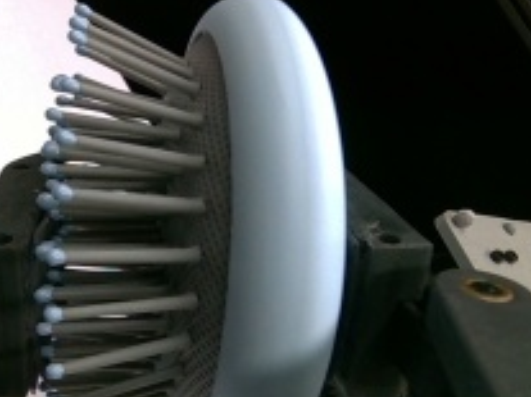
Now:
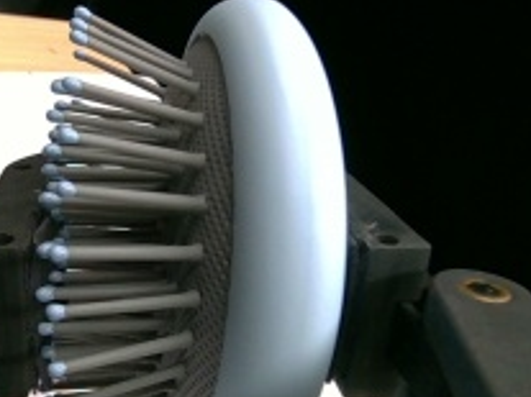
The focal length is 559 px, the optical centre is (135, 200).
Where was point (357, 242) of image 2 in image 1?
on the gripper
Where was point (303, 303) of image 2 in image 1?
moved
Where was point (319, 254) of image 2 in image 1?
moved
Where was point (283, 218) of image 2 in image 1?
moved
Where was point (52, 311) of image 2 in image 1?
moved
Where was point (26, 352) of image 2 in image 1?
on the gripper
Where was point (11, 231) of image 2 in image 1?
on the gripper
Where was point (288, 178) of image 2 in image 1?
moved
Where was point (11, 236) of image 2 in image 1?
on the gripper
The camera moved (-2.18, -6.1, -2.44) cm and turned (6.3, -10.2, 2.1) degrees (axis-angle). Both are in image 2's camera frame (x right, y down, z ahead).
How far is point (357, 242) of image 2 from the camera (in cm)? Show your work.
In image 1: it moves with the camera, so can't triangulate
Depth by eye ≈ 8.4 cm
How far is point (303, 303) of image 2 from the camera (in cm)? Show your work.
In image 1: it moved, so can't triangulate
Depth by eye ≈ 7.4 cm
